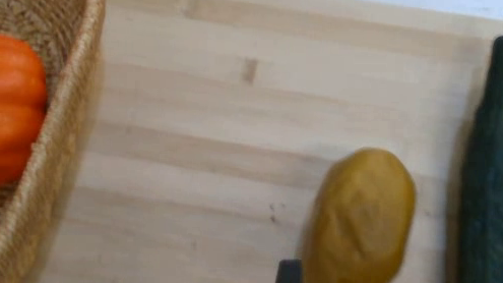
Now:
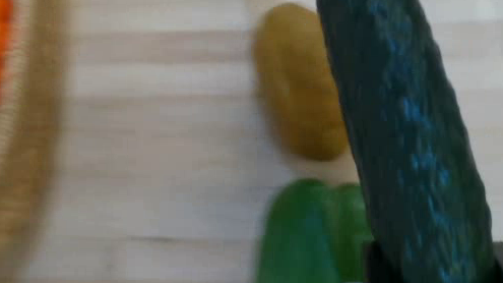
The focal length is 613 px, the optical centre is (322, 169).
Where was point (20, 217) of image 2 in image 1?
out of view
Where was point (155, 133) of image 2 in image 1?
[160, 241]
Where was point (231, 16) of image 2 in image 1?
[262, 134]
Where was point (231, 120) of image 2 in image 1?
[243, 243]
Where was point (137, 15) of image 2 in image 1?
[166, 112]
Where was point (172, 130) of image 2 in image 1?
[178, 241]
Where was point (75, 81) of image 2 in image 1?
[85, 166]
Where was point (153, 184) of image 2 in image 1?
out of view
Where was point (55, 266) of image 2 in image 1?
out of view
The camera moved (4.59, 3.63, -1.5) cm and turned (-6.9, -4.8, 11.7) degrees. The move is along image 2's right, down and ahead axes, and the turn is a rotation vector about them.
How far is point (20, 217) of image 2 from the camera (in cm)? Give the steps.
Match in image 1: out of view, so can't triangulate
Depth ≈ 36.6 cm
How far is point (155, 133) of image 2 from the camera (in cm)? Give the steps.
Match in image 1: (160, 241)
Lens distortion: small
Without the rotation = (160, 241) rotated by (6.9, 4.8, -11.7) degrees = (225, 192)
Shift in x = 225 - 155 = 70 px
Pixels from centre = 225 - 322 = -97 px
Depth = (focal length × move right - pixels from centre × move ahead) / shift = (613 × 4.59 - (-97) × (-1.5)) / 70 = (2813.67 - 145.5) / 70 = 2668.17 / 70 = 38.1 cm
